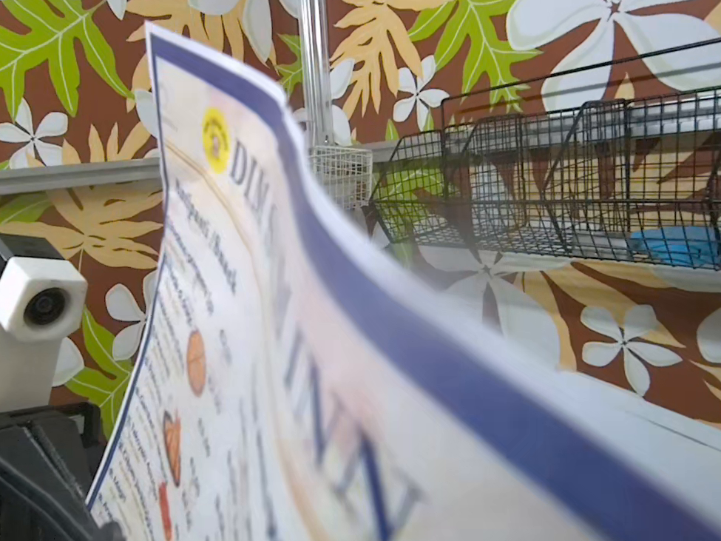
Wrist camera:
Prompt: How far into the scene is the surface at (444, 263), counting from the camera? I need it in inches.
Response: The camera is 31.9 inches from the surface at (444, 263).

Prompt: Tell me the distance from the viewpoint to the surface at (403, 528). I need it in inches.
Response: Roughly 3.0 inches.

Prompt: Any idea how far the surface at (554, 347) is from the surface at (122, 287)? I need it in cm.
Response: roughly 60.6 centimetres

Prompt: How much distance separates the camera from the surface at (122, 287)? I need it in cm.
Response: About 71.3 centimetres.

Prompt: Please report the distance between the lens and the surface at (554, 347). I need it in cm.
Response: Close to 70.9 centimetres.

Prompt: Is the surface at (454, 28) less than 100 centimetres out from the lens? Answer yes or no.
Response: Yes

